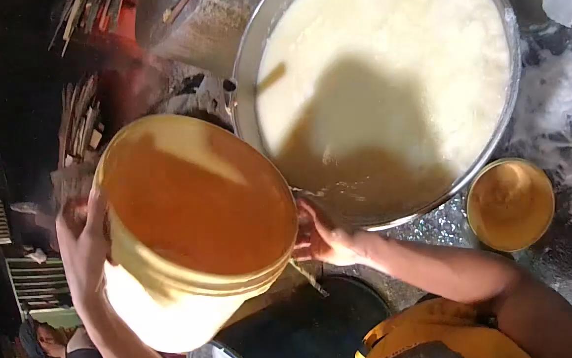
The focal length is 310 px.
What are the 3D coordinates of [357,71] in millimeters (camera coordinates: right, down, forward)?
(175, -272, 723)

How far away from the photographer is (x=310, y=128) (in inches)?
32.48

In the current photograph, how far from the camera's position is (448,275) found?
35.0 centimetres

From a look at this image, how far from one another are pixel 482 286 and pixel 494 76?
46.1 centimetres

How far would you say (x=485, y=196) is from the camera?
1.113m

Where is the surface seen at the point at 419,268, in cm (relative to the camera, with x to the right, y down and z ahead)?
(17.7, 12.7, 38.0)

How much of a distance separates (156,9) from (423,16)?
5.452 ft

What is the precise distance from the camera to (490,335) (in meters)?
0.233

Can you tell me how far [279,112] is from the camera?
0.889 meters

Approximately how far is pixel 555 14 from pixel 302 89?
3.012 feet

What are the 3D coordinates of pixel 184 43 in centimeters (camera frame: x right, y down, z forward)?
(-49.1, -58.3, 123.0)

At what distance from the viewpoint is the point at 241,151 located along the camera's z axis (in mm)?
543

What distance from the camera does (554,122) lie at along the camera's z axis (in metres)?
0.912

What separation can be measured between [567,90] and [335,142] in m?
1.122

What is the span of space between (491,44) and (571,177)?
0.911m

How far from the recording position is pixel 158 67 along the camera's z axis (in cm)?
257.2

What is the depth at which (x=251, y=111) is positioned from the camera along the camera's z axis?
96.5cm
